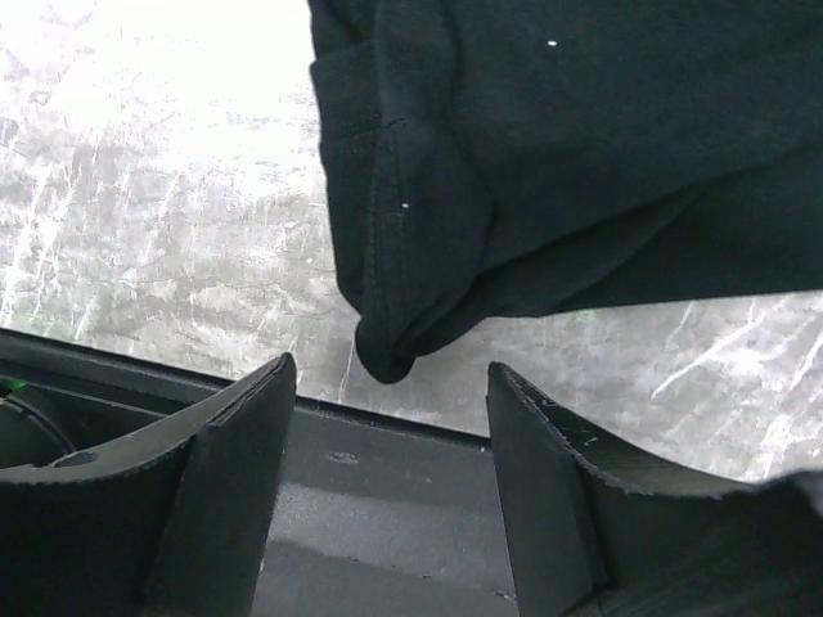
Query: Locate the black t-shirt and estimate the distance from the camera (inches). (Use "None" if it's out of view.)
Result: 566,154, 5.5 inches
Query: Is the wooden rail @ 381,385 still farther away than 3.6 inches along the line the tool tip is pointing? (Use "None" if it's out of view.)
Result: None
